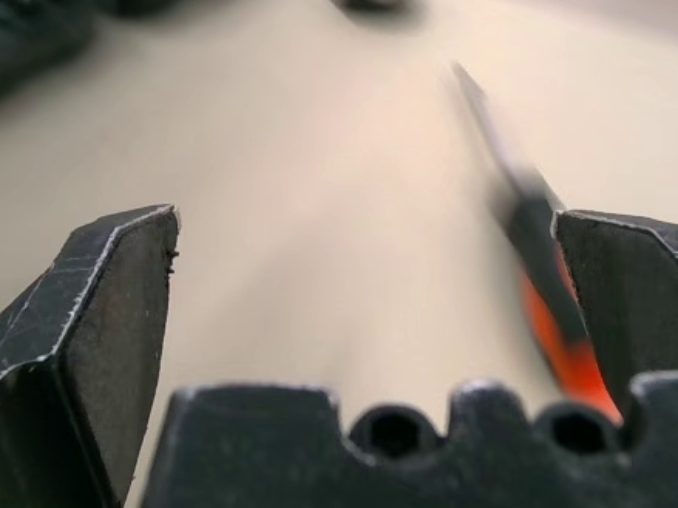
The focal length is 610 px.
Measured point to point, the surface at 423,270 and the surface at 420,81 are 5 inches apart.
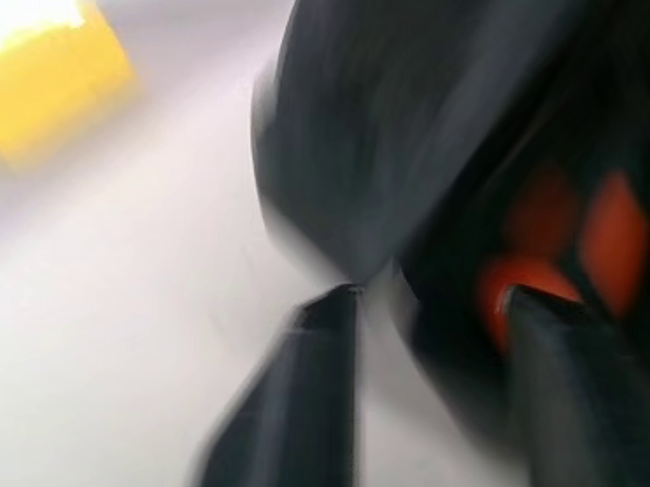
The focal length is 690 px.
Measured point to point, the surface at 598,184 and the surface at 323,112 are 2 inches apart.
